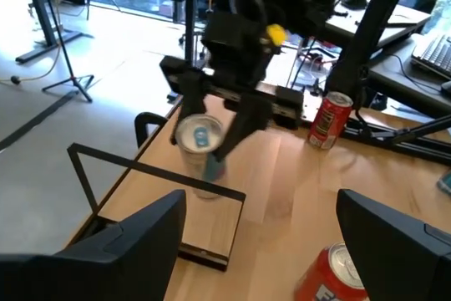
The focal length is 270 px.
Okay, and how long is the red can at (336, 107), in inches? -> 5.0
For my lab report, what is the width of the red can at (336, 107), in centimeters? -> 6.3
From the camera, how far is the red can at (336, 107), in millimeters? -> 565
